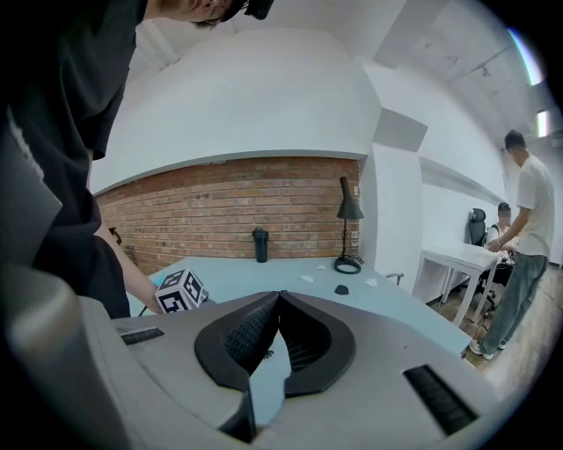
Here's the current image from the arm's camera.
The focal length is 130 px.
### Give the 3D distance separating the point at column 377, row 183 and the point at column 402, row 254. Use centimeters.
47.6

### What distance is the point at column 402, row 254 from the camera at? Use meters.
0.660

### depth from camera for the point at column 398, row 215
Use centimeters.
64.3

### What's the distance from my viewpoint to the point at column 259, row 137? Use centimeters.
67.4

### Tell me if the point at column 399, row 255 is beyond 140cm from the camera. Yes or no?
No.

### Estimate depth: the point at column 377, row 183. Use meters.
0.634

